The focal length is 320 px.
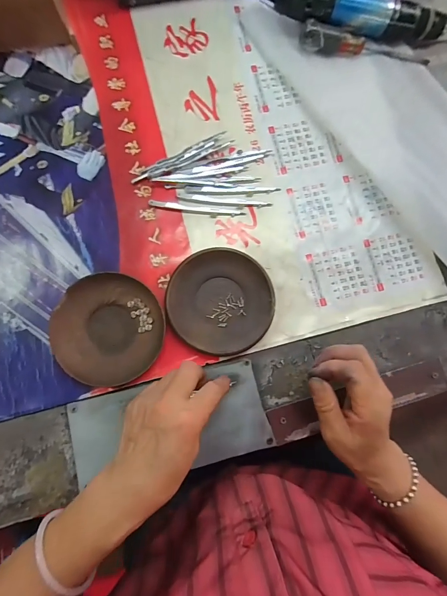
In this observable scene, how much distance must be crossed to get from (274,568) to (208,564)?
0.052 metres

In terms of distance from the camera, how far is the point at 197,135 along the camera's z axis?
0.379m

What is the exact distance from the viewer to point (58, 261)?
0.346 m

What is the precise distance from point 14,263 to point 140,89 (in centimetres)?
25.1

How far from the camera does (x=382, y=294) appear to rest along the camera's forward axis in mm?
363

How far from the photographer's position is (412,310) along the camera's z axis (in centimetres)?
36.2

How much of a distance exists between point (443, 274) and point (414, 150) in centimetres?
15.3

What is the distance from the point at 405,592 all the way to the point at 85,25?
0.617m

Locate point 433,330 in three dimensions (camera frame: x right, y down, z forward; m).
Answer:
(0.241, 0.037, 0.362)

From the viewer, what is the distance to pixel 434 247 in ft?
1.196

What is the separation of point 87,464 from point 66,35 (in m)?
0.481

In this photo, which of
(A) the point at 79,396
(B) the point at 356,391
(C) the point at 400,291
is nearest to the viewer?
(B) the point at 356,391

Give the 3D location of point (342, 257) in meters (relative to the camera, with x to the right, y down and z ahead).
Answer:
(0.138, -0.047, 0.367)

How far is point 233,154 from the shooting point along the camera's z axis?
1.229 ft

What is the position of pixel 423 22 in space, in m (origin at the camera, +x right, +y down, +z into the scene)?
(0.244, -0.336, 0.385)

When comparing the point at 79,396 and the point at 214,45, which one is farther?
the point at 214,45

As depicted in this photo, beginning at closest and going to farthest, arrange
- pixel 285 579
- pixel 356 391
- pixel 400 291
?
pixel 285 579 < pixel 356 391 < pixel 400 291

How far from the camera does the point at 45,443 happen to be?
328 millimetres

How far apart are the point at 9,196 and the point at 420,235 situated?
1.551ft

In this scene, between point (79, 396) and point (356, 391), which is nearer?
point (356, 391)

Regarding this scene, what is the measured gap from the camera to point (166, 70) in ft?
1.259

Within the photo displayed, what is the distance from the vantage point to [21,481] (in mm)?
323
